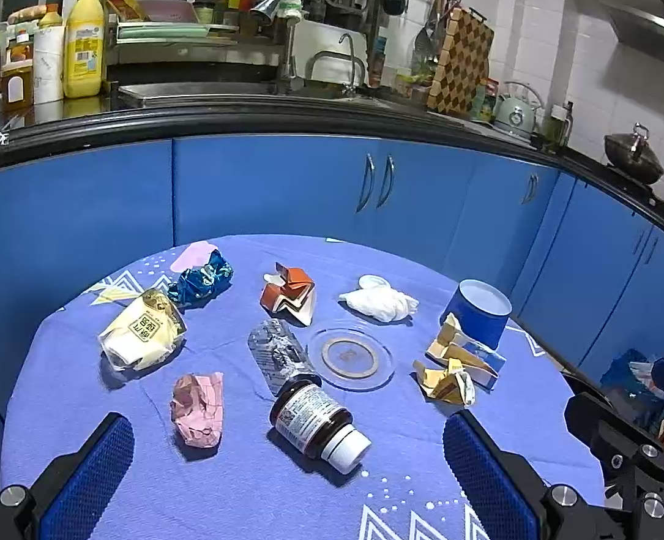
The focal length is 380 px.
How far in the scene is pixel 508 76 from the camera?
1563mm

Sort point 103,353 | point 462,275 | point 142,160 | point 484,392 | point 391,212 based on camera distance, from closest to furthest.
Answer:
point 103,353
point 484,392
point 142,160
point 391,212
point 462,275

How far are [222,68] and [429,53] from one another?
78.2 cm

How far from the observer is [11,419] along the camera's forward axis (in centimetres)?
19.7

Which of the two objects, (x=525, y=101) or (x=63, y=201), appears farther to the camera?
(x=525, y=101)

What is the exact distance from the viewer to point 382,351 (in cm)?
37.2

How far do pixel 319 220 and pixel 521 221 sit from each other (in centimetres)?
91.7

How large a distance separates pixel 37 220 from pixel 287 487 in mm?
422

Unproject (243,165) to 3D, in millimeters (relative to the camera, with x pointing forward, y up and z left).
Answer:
(520, 153, 124)

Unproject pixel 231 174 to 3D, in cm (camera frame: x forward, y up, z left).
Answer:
(51.6, 13.9, 14.1)

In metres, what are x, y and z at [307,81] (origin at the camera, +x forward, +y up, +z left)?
(1.000, 0.548, 0.056)

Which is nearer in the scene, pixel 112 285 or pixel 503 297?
pixel 112 285

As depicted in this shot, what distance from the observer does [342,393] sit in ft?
1.020

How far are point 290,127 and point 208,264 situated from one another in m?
0.254

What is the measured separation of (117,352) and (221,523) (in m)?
0.161

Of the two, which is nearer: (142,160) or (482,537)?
(482,537)

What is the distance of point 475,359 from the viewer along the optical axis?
35.5 centimetres

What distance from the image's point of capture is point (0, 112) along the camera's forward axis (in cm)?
49.3

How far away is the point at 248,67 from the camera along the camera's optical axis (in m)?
0.950

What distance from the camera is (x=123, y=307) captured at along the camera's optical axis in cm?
34.6

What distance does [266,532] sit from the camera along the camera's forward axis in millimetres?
191

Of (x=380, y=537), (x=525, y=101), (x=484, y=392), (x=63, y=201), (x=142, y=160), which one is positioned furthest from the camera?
(x=525, y=101)

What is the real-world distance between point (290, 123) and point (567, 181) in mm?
1281
